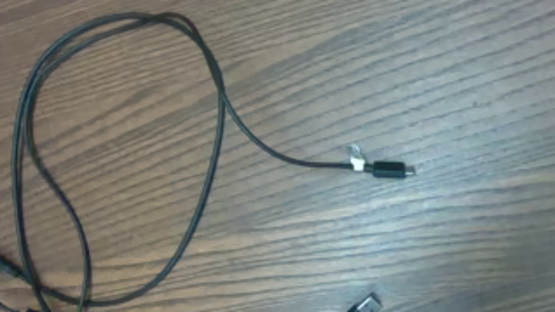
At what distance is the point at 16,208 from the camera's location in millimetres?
465

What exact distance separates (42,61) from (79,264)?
16.1cm

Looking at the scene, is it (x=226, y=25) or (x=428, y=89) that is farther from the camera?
(x=226, y=25)

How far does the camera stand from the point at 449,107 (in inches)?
14.70

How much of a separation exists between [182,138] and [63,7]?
145 millimetres

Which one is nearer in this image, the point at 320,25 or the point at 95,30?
the point at 320,25

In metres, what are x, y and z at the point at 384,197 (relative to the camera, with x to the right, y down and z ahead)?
(0.074, 0.029, 0.381)

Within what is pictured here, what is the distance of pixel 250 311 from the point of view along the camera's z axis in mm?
402

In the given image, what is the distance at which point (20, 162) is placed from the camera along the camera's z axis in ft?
1.537

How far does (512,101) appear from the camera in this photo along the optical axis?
36.1 centimetres

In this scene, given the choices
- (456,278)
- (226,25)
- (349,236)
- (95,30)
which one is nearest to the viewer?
(456,278)

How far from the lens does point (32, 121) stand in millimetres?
469

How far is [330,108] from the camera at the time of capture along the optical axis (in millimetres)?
398

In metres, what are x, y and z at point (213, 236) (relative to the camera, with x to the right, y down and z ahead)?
(-0.045, 0.059, 0.415)

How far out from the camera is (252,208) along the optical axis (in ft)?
1.340

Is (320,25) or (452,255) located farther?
(320,25)

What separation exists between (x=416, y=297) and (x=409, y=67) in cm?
15.6

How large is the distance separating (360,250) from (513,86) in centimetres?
14.9

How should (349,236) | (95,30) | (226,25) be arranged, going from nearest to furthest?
(349,236) → (226,25) → (95,30)

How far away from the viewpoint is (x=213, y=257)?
16.29 inches

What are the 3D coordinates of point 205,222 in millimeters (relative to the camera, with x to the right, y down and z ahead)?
(-51, 49, 418)

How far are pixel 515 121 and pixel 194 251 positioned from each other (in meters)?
0.242

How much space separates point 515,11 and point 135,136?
284mm
